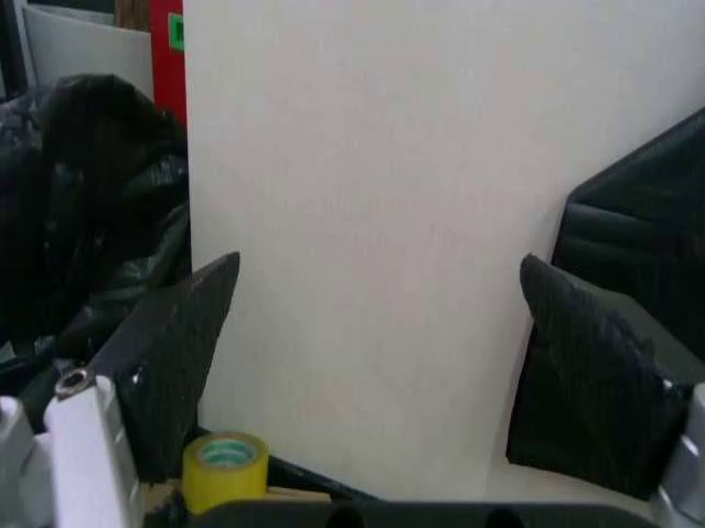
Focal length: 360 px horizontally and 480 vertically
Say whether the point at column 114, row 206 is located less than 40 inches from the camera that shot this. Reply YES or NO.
YES

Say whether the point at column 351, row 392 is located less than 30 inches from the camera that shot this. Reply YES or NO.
YES

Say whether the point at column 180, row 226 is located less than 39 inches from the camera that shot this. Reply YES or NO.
YES

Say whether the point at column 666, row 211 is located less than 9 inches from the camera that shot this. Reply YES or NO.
NO

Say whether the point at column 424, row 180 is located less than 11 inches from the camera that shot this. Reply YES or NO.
NO

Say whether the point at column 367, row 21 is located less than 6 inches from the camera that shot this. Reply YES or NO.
NO

